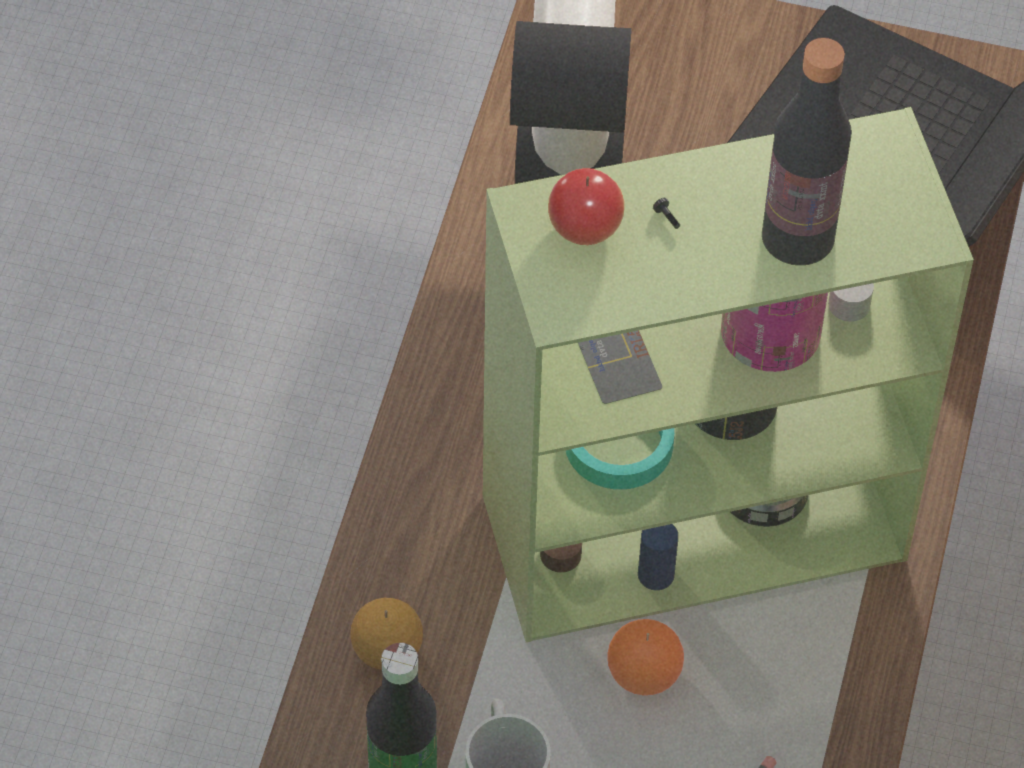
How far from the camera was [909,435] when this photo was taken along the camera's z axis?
2.952m

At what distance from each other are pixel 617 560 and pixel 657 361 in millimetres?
312

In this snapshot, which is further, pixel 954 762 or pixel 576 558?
pixel 954 762

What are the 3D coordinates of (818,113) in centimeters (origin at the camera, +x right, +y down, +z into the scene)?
(23.5, -20.7, 253.1)

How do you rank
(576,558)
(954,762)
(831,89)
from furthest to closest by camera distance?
(954,762) > (576,558) > (831,89)

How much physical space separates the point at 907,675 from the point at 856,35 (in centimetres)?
74.7

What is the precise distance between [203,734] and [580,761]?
843 mm

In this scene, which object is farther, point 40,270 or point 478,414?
point 40,270

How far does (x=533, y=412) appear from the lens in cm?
270.0

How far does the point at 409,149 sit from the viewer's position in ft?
13.620

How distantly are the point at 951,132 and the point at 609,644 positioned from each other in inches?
27.89

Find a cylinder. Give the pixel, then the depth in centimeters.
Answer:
(851, 302), 280.8 centimeters

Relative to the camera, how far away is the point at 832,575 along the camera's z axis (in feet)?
10.023

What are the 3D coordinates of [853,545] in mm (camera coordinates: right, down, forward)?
(318, 150, 3070)

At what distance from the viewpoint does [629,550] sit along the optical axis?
306.3 cm

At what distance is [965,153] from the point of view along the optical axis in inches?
130.91

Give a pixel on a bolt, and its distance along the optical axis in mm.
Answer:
[664,209], 2688 mm

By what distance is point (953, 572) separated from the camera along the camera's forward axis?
12.516ft

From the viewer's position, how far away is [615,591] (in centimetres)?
303.8
